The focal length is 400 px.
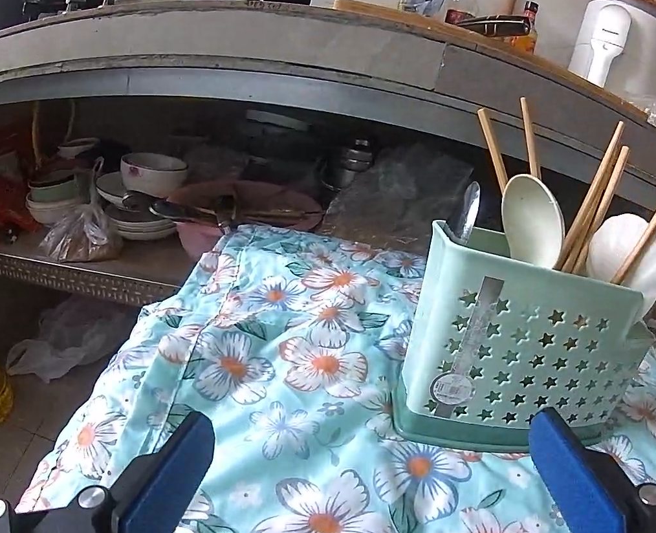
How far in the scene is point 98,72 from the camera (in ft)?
1.350

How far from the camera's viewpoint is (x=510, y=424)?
0.237 meters

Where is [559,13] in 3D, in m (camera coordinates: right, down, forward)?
(0.553, -0.666, 0.731)

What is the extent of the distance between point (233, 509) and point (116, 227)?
62.5 cm

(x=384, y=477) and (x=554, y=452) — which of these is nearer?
(x=554, y=452)

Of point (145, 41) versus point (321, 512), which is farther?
point (145, 41)

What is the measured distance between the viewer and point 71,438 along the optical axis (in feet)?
0.702

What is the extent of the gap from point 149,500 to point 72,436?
0.211 meters

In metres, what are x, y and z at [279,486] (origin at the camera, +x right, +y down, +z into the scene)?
(-0.031, 0.126, 0.204)

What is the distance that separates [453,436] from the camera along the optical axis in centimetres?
24.7

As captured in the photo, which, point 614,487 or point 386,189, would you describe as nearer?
point 614,487

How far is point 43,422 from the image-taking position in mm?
682

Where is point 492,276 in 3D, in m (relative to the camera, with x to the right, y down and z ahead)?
(0.088, 0.004, 0.200)

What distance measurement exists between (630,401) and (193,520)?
39.2cm

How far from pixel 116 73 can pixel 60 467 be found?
452 millimetres

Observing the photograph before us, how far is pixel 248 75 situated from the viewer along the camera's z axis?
420mm

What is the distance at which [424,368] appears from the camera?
0.777ft

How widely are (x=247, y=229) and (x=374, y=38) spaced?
0.946 feet

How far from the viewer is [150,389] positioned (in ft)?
0.784

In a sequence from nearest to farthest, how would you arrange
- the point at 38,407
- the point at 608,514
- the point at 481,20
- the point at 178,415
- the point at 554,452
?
the point at 608,514 → the point at 554,452 → the point at 178,415 → the point at 481,20 → the point at 38,407

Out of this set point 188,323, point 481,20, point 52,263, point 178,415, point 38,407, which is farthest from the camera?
point 38,407

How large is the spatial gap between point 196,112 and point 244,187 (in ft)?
0.830

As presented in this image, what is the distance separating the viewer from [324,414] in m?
0.250
